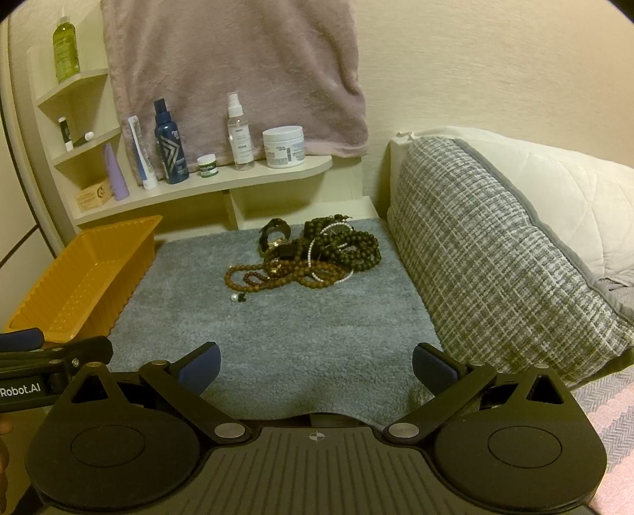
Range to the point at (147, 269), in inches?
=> 16.8in
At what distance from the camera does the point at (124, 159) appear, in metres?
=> 0.462m
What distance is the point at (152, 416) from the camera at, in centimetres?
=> 5.6cm
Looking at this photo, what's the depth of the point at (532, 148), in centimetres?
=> 38.0cm
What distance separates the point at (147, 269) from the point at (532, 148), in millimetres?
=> 690mm
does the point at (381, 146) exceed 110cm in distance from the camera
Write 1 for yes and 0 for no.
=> 0
